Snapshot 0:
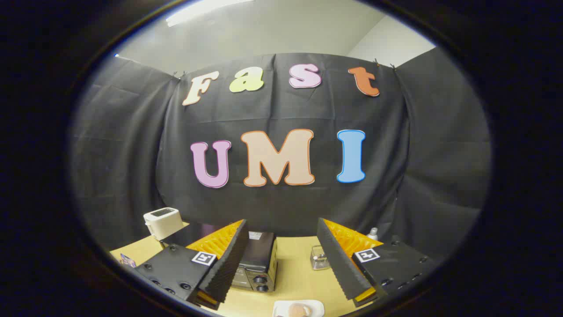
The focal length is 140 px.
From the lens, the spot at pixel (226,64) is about 28.0 inches away.
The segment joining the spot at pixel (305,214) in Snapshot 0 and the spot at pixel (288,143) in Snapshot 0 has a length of 16.6 inches.
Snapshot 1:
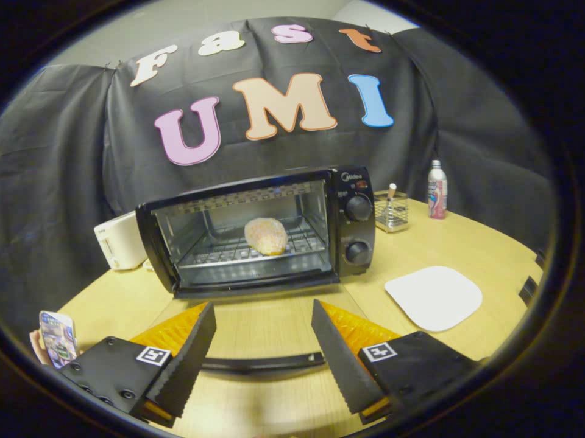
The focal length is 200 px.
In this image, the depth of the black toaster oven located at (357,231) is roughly 10.6 inches.
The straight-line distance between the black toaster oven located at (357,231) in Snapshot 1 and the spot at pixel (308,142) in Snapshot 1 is 21.1 inches.
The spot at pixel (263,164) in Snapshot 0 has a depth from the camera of 27.2 inches.
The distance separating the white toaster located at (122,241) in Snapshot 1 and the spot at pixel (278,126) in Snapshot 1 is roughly 26.3 inches.
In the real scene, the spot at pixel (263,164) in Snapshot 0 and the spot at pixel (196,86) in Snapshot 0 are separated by 32.6 inches, point to point.
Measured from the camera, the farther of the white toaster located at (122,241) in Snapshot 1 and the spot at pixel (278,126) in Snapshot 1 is the spot at pixel (278,126) in Snapshot 1.
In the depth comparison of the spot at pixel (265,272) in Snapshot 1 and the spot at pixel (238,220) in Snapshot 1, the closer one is the spot at pixel (265,272) in Snapshot 1.
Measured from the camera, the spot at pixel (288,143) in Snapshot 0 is 26.8 inches away.
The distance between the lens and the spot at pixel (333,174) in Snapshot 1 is 9.5 inches.
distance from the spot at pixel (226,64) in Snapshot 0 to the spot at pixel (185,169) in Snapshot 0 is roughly 34.5 inches
